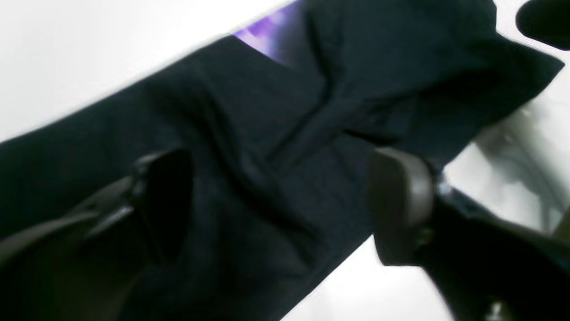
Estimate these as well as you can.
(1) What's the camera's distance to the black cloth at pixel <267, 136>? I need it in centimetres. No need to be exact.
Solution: Depth: 18 centimetres.
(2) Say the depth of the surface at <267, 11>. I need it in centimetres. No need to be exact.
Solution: The depth is 20 centimetres.
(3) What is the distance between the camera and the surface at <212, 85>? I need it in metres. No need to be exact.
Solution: It's about 0.18 metres away.
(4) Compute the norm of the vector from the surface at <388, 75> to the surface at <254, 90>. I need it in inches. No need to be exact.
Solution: Roughly 4 inches.
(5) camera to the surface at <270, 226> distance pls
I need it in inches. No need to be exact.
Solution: Around 7 inches.
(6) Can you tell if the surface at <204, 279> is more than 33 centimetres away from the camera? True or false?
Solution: false
